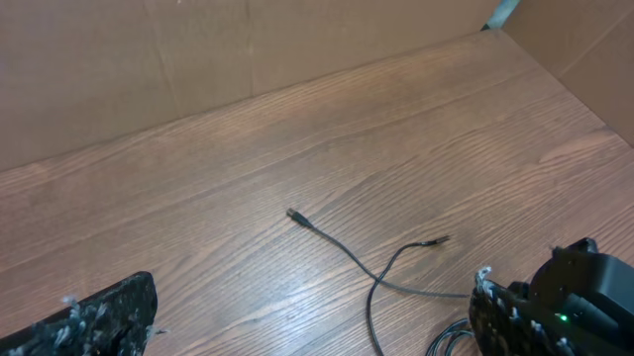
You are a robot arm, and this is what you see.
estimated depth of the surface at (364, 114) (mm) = 676
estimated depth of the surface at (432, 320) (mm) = 491
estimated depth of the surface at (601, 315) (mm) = 228
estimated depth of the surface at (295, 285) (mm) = 489
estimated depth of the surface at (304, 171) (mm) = 589
